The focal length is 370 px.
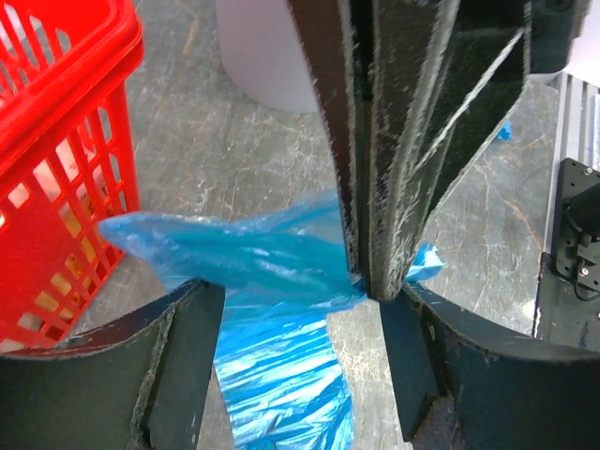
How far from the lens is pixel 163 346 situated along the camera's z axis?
85 millimetres

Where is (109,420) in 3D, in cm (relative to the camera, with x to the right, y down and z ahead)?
(-3.4, 3.4, 6.3)

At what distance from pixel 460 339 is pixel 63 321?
0.317m

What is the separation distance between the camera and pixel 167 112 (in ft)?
1.459

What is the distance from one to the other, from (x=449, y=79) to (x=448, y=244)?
38.0cm

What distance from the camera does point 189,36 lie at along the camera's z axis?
0.505 meters

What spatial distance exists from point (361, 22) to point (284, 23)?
0.327 m

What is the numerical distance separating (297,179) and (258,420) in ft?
0.848

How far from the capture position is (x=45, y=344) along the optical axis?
0.279m

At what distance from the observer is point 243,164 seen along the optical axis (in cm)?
43.5

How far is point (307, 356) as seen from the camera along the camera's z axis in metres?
0.355

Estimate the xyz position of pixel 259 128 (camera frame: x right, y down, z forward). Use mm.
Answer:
(-58, -122, 461)

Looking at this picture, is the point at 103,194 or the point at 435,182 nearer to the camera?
the point at 435,182

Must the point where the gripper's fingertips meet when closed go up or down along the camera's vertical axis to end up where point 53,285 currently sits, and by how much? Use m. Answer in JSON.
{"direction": "down", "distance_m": 0.022}

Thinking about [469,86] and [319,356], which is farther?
[319,356]

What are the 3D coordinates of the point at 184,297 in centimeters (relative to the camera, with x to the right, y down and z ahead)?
(-3.5, 2.1, 10.6)

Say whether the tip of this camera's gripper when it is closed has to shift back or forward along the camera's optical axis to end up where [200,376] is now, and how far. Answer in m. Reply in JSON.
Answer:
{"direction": "back", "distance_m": 0.036}

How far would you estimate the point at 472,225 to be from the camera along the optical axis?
18.26 inches

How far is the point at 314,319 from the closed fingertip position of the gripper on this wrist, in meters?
0.234

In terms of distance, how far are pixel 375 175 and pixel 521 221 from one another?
47.8cm

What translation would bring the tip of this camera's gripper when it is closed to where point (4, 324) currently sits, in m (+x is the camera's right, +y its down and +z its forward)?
(-0.177, 0.039, 0.067)

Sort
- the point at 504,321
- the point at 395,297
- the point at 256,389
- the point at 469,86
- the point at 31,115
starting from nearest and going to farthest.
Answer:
the point at 469,86, the point at 395,297, the point at 31,115, the point at 256,389, the point at 504,321

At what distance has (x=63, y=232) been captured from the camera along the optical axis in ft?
0.746

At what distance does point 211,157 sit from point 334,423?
12.12 inches

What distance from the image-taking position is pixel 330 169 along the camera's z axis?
45.7cm

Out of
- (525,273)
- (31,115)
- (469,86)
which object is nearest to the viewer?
(469,86)

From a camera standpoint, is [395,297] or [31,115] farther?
[31,115]
